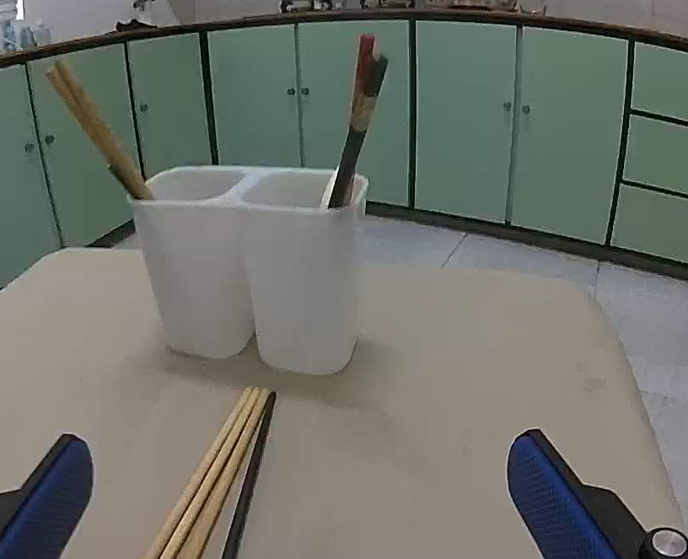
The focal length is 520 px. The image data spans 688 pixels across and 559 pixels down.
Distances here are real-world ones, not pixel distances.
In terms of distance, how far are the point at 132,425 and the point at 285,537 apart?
130 millimetres

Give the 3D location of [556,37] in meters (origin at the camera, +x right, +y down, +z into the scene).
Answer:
(0.681, -0.757, 1.406)

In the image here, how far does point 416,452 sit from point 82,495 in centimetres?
22.0

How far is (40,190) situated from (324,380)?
60.70 inches

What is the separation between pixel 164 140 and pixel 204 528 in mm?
1994

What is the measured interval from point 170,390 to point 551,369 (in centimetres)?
26.6

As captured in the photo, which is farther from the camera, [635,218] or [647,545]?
[635,218]

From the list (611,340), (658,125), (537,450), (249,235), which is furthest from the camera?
(658,125)

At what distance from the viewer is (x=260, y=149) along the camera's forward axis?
2.17 meters

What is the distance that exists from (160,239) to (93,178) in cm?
159.4

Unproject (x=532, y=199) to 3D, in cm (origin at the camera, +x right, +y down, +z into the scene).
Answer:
(65.4, -27.5, 169.2)

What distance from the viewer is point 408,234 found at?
1.87 meters

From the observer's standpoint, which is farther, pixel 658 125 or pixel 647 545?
pixel 658 125

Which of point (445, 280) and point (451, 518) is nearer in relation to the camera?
point (451, 518)

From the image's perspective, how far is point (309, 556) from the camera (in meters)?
0.22

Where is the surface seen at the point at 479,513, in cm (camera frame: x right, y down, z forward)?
(7.2, 12.0, 24.1)

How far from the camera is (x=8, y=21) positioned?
5.366ft

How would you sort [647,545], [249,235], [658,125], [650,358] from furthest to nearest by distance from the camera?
[658,125] → [650,358] → [249,235] → [647,545]

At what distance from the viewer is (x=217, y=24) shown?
6.453ft

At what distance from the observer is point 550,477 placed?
0.09m

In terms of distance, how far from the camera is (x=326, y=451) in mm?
284

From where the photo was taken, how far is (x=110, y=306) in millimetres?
429

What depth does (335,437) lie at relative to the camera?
29.4cm
